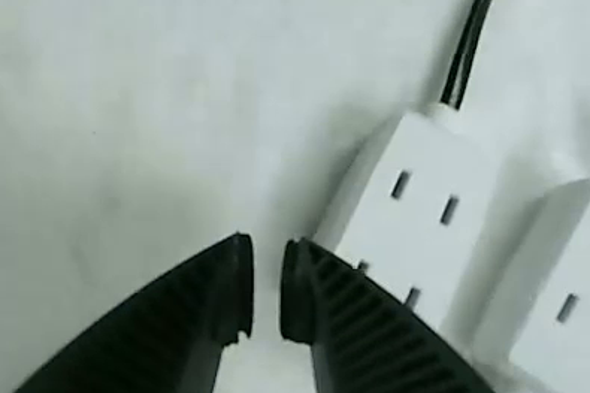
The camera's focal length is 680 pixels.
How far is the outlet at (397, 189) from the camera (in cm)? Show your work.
Real span ≈ 3.3 cm
Endpoints: (352, 161), (478, 240)
Span in pixels = √((478 − 352)² + (240 − 161)²) = 149 px
Distance = focal length × real span / span in pixels = 680 × 3.3 / 149 = 15.1 cm
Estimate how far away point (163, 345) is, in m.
0.102
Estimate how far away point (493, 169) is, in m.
0.153
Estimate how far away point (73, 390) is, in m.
0.091
